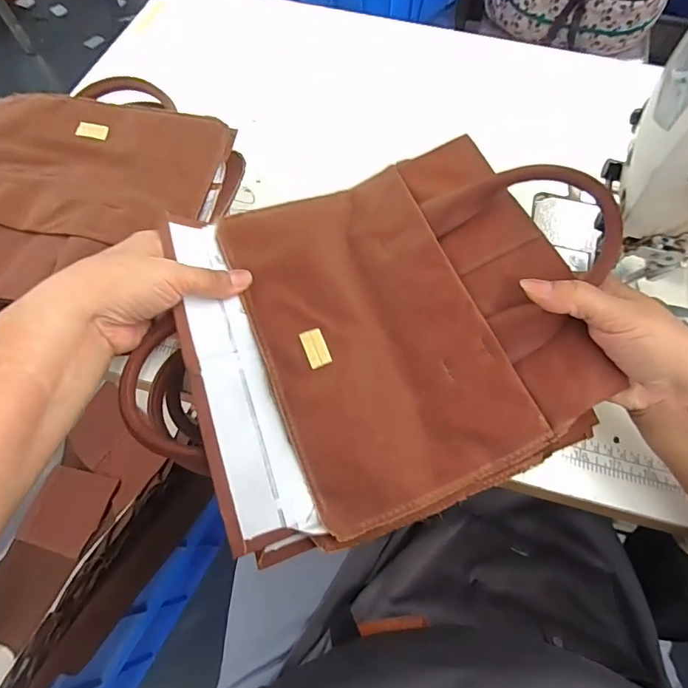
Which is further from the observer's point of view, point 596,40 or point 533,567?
point 596,40

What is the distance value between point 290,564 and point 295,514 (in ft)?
0.580

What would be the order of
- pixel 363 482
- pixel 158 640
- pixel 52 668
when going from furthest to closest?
pixel 158 640 → pixel 52 668 → pixel 363 482

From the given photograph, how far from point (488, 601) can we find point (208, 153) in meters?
0.481

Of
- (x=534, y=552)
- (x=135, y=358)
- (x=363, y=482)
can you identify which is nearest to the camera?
(x=363, y=482)

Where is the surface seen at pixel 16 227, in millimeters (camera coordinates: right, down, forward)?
(-272, -97, 378)

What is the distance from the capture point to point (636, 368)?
0.804 feet

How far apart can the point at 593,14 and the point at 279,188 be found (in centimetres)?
90.5

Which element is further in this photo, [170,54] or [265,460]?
[170,54]

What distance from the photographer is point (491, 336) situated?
0.278 metres

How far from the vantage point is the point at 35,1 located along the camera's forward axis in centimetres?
196.0

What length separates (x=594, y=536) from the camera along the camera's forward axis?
0.472 metres

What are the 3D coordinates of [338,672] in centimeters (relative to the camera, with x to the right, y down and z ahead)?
(-0.3, 20.9, 27.0)

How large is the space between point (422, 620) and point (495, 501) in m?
0.182

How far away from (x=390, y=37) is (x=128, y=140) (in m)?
0.378

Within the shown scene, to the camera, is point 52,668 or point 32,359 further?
point 52,668

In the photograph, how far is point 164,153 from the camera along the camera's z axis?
1.342 feet

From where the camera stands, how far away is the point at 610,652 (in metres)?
0.346

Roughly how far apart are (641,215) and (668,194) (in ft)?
0.083

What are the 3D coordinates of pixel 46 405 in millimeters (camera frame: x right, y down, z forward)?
(-160, 33, 243)

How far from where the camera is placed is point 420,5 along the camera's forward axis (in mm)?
959

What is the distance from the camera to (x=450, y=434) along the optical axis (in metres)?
0.273

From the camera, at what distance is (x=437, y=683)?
23.8 centimetres
